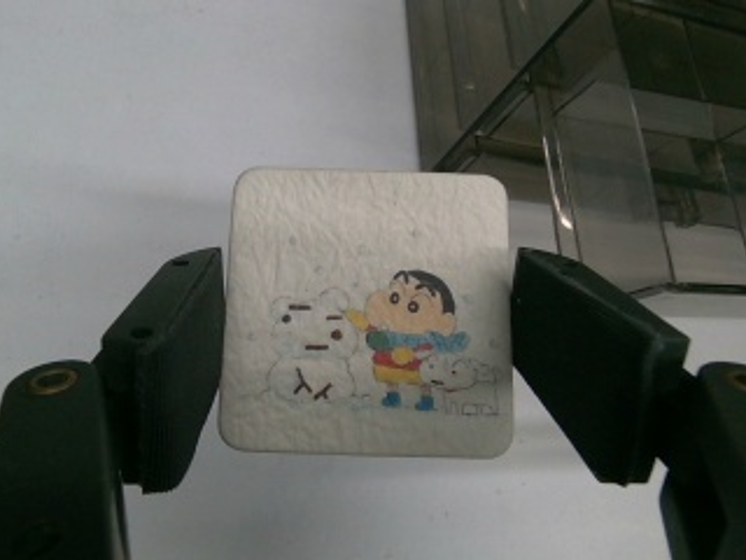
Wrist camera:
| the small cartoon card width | 51 mm. |
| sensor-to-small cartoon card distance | 90 mm. |
